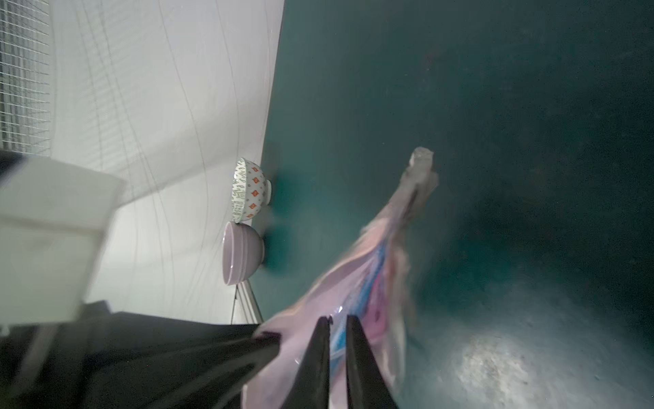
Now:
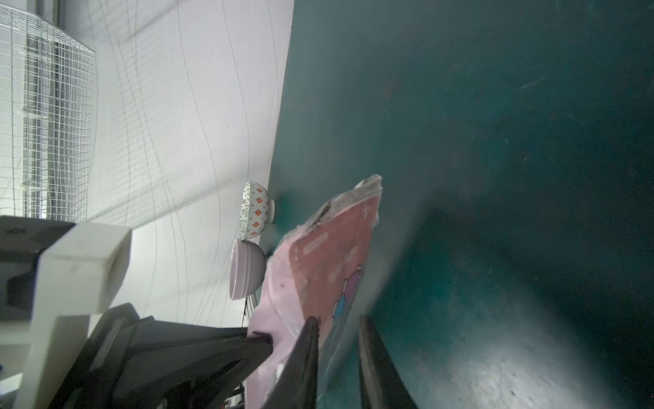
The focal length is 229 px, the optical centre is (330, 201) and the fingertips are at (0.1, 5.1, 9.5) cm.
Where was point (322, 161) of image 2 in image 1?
[334, 138]
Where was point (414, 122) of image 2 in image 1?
[464, 95]
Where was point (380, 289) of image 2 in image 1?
[423, 277]
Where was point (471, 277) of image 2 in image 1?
[542, 261]
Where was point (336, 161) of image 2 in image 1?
[354, 138]
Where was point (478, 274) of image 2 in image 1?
[553, 257]
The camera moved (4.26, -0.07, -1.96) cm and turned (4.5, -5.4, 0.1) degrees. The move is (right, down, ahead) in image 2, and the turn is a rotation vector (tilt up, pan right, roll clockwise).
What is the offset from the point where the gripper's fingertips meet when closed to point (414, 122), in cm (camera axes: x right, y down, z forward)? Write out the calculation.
Same point in image 1: (464, 95)
Lens distortion: small
Corrected for the turn = (464, 95) rotated by (-4.5, 5.4, -0.1) degrees = (489, 110)
Parallax in x = 489 - 414 = 75 px
Pixels from centre = 489 - 330 = 159 px
Depth = (focal length × move right - pixels from centre × move ahead) / parallax = (229 × 4.26 - 159 × (-1.96)) / 75 = (975.54 - (-311.64)) / 75 = 1287.18 / 75 = 17.2 cm
Right of the camera ≈ 6.3 cm
Down from the camera ≈ -5.5 cm
From the fingertips = (right, down, depth) - fingertips = (6.3, -5.5, 17.2) - (0.1, 5.1, 9.5) = (6.2, -10.6, 7.7) cm
Would closing now pinch that exact spot? no
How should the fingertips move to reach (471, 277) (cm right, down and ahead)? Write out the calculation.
Same point in image 1: (542, 261)
Lens distortion: small
Corrected for the turn = (542, 261) rotated by (-4.5, 5.4, -0.1) degrees = (593, 288)
Parallax in x = 593 - 471 = 122 px
Pixels from centre = 593 - 330 = 263 px
Depth = (focal length × move right - pixels from centre × move ahead) / parallax = (229 × 4.26 - 263 × (-1.96)) / 122 = (975.54 - (-515.48)) / 122 = 1491.02 / 122 = 12.2 cm
Right of the camera ≈ 7.5 cm
Down from the camera ≈ 3.8 cm
From the fingertips = (right, down, depth) - fingertips = (7.5, 3.8, 12.2) - (0.1, 5.1, 9.5) = (7.4, -1.3, 2.7) cm
Would closing now pinch that exact spot? no
